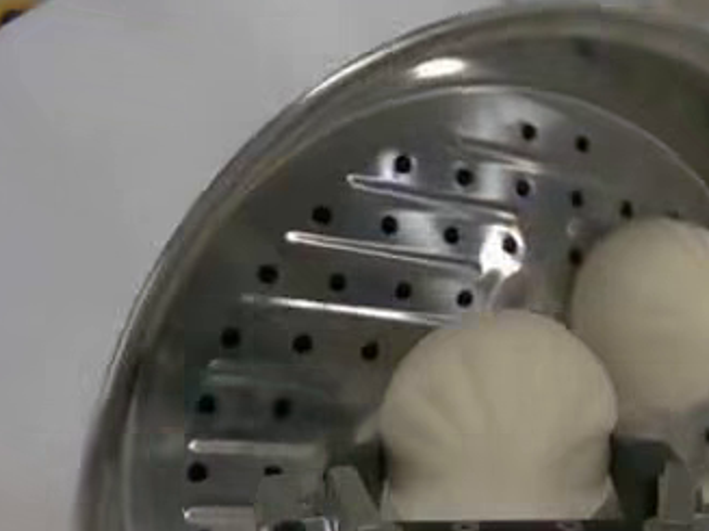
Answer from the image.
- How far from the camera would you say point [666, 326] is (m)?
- around 0.24 m
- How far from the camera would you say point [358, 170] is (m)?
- around 0.26 m
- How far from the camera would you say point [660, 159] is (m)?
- around 0.29 m
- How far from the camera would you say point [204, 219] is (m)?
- around 0.18 m
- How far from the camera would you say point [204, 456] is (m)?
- around 0.25 m
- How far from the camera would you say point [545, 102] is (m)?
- around 0.28 m
